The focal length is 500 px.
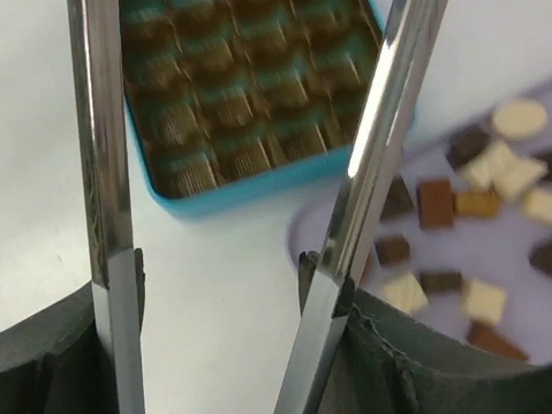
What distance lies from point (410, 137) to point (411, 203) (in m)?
0.057

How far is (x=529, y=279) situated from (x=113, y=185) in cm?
35.3

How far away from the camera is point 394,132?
0.082 meters

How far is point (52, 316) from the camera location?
0.090m

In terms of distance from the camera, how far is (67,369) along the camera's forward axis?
0.073 meters

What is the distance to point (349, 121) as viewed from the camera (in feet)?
1.184

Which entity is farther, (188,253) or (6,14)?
(6,14)

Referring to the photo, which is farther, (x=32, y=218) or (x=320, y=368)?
(x=32, y=218)

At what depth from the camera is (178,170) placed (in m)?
0.338

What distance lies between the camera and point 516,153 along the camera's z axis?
1.248 ft

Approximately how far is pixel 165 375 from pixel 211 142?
16.8 cm

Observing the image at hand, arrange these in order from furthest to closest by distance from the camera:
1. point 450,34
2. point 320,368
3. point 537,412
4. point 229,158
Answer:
point 450,34 > point 229,158 > point 320,368 > point 537,412

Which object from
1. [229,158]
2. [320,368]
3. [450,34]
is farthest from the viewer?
[450,34]

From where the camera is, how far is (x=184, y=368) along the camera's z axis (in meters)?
0.349

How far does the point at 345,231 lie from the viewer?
88mm

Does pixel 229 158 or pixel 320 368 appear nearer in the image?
pixel 320 368

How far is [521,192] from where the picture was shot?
1.184ft

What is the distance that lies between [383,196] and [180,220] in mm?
293

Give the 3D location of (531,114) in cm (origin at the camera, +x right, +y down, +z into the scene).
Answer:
(18.1, -6.6, 37.3)

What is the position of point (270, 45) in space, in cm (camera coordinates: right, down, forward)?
(-0.5, -11.7, 36.3)

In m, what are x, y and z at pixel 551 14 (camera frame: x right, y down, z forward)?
(0.212, -0.149, 0.406)

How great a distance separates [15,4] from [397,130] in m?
0.420

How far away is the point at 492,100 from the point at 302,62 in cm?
14.8
